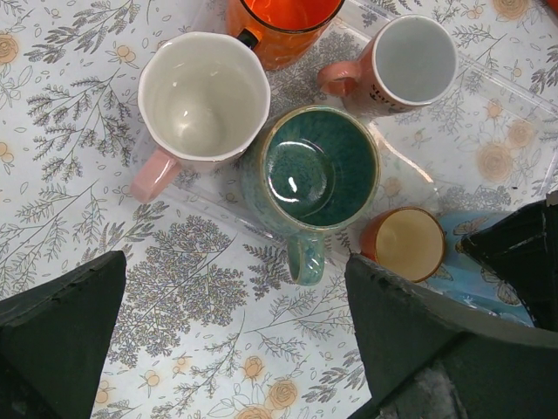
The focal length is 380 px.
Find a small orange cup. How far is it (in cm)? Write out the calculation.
Pixel: (407, 243)
Edge pixels: (372, 221), (442, 260)
Size in the image = √((442 − 372)² + (260 − 221)²) = 80 px
Physical size ≈ 6.8 cm
Depth = focal length × physical size / size in the image = 380 × 6.8 / 80 = 32.3 cm
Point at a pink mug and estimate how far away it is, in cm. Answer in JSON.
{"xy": [411, 61], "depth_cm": 29.3}
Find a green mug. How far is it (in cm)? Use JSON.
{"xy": [320, 166], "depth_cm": 34.6}
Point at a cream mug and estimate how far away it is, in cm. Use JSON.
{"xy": [202, 100], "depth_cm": 32.2}
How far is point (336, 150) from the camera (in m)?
0.32
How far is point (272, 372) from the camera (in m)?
0.35
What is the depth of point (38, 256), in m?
0.33
